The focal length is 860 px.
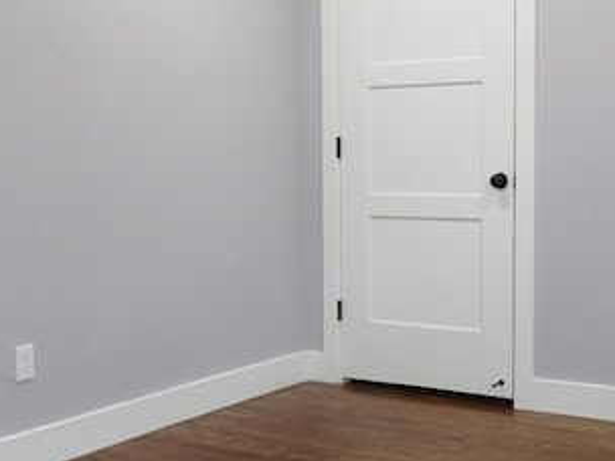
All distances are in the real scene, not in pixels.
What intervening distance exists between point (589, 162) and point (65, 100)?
186cm

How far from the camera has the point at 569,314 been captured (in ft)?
10.6

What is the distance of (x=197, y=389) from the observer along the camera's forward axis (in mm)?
3429

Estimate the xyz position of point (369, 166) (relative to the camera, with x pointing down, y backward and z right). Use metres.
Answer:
(-0.28, -3.76, 0.27)

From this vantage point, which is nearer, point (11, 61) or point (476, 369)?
point (11, 61)

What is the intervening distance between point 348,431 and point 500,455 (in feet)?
1.97

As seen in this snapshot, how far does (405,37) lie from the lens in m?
3.62

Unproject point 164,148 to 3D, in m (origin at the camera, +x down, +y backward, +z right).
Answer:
(-0.30, -3.29, -0.51)

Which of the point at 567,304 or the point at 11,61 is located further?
the point at 567,304

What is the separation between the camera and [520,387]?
3354 mm

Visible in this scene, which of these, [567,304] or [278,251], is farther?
[278,251]

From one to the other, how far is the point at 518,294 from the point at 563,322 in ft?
0.69

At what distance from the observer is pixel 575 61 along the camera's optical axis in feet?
10.4

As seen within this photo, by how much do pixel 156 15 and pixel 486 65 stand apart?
126 cm

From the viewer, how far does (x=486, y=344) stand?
345cm

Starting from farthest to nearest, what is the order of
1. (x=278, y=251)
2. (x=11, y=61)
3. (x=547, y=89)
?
(x=278, y=251) > (x=547, y=89) > (x=11, y=61)

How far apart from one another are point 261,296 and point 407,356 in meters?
0.68

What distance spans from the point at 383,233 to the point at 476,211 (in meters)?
0.46

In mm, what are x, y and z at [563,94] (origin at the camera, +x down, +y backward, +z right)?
(-525, -3208, 978)

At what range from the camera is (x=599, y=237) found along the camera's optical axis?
10.4 feet

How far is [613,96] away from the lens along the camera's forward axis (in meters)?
3.10

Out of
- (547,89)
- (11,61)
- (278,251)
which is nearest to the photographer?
(11,61)

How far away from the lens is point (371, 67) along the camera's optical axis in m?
3.72
